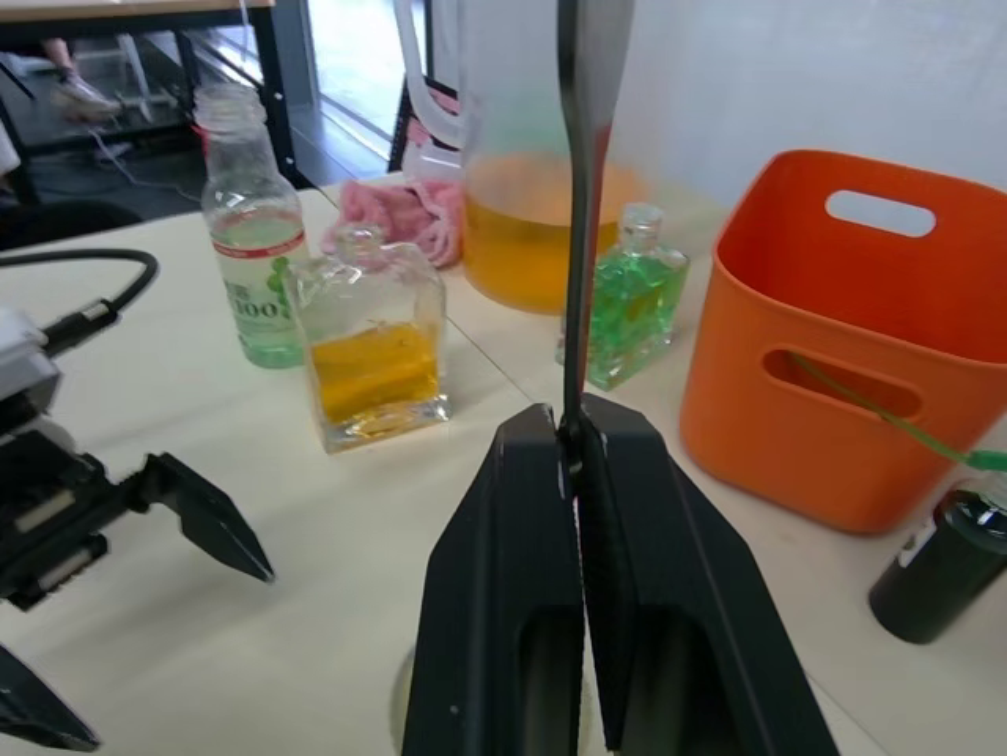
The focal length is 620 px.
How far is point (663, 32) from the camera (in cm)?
43.9
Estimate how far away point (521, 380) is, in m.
0.49
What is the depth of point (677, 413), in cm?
47.0
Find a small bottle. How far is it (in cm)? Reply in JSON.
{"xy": [249, 203], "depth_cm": 40.7}
